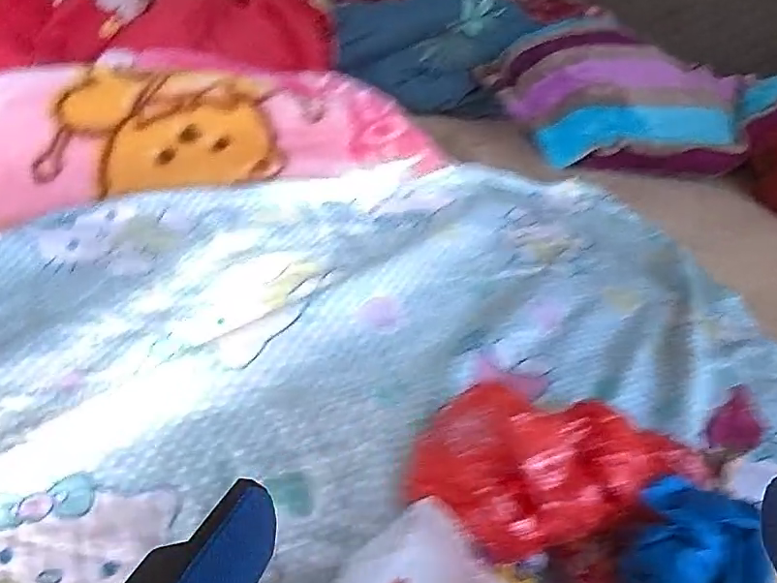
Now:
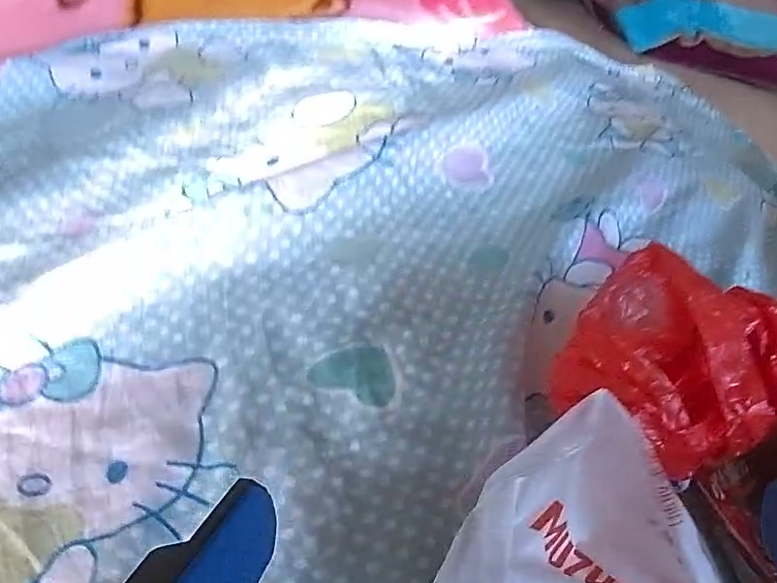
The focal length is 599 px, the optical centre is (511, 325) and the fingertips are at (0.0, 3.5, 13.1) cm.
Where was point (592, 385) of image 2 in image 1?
[424, 494]
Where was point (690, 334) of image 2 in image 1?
[510, 450]
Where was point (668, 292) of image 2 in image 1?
[497, 418]
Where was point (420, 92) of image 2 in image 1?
[345, 245]
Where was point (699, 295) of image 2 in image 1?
[520, 418]
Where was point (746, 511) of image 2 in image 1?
out of view
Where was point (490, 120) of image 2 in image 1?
[403, 266]
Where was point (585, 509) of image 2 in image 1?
out of view
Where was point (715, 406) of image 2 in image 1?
[539, 503]
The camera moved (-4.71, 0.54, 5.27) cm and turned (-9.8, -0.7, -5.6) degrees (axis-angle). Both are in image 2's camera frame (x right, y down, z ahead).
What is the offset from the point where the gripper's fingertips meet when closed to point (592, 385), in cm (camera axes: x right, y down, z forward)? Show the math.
Same point in image 1: (424, 494)
Lens distortion: small
Corrected for the turn = (424, 494) rotated by (9.8, 0.7, 5.6) degrees = (423, 379)
Parallax in x = 423 - 592 = -169 px
Pixels from centre = 423 - 511 = -88 px
Depth = (focal length * move right - pixels from centre * move ahead) / parallax = (599 * (-4.71) - (-88) * 5.27) / (-169) = (-2821.29 - (-463.76)) / (-169) = -2357.53 / (-169) = 13.9 cm
Right of the camera = (x - centre x) * depth / focal length = (592 - 511) * 13.9 / 599 = 1.9 cm
Down from the camera = (y - centre y) * depth / focal length = (385 - 325) * 13.9 / 599 = 1.4 cm
Offset = (right, down, depth) - fingertips = (1.9, 1.4, 13.9) - (0.0, 3.5, 13.1) = (1.9, -2.1, 0.8) cm
Between the fingers? maybe
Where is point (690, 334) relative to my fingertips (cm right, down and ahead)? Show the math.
Same point in image 1: (510, 450)
Lens distortion: small
Corrected for the turn = (510, 450) rotated by (9.8, 0.7, 5.6) degrees = (510, 346)
Parallax in x = 510 - 690 = -180 px
Pixels from centre = 510 - 511 = -1 px
Depth = (focal length * move right - pixels from centre * move ahead) / parallax = (599 * (-4.71) - (-1) * 5.27) / (-180) = (-2821.29 - (-5.27)) / (-180) = -2816.02 / (-180) = 15.6 cm
Right of the camera = (x - centre x) * depth / focal length = (690 - 511) * 15.6 / 599 = 4.7 cm
Down from the camera = (y - centre y) * depth / focal length = (334 - 325) * 15.6 / 599 = 0.2 cm
Offset = (right, down, depth) - fingertips = (4.7, 0.2, 15.6) - (0.0, 3.5, 13.1) = (4.7, -3.3, 2.5) cm
Between the fingers? no
